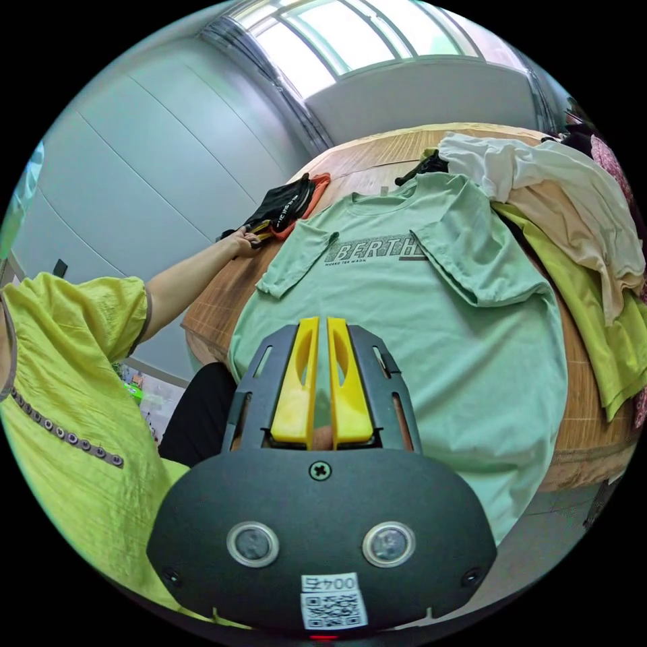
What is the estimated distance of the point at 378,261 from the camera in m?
0.33

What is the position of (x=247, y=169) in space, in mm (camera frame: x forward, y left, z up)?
(1207, 688, 1409)

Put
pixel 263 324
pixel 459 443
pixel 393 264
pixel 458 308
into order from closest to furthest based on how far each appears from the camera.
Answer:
pixel 459 443
pixel 458 308
pixel 393 264
pixel 263 324

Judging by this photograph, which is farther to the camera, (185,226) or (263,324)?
(185,226)

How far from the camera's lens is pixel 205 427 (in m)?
0.34

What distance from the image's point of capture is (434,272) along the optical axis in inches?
10.28

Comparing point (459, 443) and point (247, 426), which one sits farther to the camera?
point (459, 443)

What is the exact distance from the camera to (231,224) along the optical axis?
1.25 metres

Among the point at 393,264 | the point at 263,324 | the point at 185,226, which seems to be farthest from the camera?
the point at 185,226

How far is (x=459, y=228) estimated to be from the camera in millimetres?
249

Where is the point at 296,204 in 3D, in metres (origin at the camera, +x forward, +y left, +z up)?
(0.560, 0.098, 0.432)

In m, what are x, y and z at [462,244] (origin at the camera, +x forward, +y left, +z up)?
(0.242, -0.226, 0.142)

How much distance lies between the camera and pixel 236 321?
462 mm

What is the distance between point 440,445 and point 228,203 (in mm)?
1777

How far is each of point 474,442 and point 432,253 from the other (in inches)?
11.14

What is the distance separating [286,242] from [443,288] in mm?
430

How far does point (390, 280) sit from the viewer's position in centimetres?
29.6

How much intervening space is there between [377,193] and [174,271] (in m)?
0.57

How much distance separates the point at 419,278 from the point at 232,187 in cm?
167.5

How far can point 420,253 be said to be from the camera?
0.29 metres

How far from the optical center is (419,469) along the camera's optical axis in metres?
0.04

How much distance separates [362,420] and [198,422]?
0.46 metres
